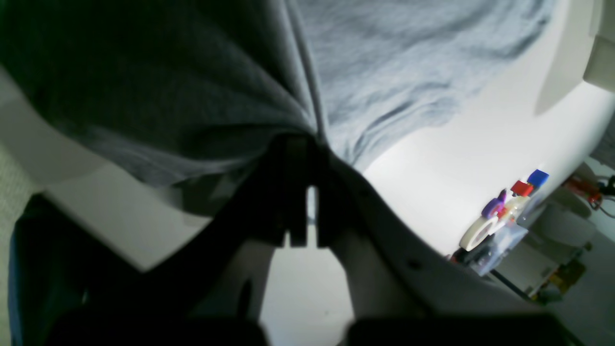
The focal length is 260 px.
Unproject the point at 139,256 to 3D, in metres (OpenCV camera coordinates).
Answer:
(-0.120, 0.059, 0.185)

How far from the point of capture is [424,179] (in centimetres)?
38.1

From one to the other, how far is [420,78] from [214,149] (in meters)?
0.182

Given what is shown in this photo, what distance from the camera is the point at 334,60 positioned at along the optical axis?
0.556ft

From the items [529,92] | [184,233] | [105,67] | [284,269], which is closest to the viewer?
[105,67]

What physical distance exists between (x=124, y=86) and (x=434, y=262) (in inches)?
5.38

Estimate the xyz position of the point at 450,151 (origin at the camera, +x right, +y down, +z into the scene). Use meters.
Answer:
(0.201, -0.032, 0.374)

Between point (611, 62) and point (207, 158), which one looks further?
point (611, 62)

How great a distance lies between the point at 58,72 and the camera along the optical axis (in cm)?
10.3

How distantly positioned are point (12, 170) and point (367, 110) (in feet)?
0.692

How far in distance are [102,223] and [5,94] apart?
83 mm

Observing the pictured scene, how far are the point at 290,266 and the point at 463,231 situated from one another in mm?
548

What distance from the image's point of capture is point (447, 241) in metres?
0.637

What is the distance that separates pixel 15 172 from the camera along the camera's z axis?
0.389 feet

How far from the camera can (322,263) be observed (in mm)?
357

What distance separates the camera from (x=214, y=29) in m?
0.117

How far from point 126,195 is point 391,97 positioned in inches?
7.95

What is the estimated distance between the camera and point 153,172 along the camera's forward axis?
0.486 ft

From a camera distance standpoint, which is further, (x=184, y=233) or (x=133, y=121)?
(x=184, y=233)

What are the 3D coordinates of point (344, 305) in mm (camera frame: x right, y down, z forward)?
(65, 244, 486)

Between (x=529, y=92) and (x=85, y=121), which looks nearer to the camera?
(x=85, y=121)

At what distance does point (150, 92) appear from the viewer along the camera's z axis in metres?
0.120

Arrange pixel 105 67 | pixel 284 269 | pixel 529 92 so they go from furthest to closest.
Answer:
pixel 529 92 → pixel 284 269 → pixel 105 67
